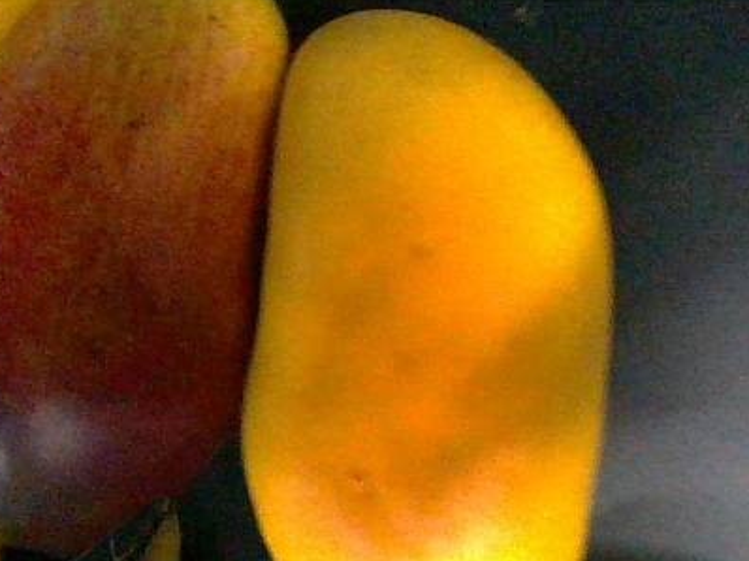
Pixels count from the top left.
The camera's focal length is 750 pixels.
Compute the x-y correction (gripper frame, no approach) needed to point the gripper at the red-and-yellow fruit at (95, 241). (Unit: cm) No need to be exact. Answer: left by 6 centimetres and up by 3 centimetres
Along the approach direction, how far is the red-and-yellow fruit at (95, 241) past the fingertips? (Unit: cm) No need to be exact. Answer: 4 centimetres
